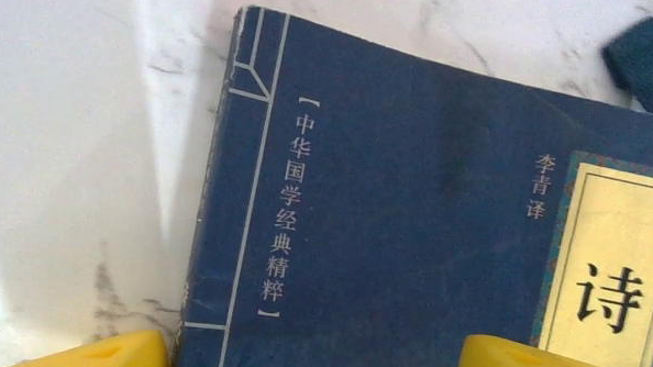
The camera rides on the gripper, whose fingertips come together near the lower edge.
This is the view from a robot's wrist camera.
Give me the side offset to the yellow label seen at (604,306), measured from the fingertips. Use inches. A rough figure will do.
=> 3 inches right
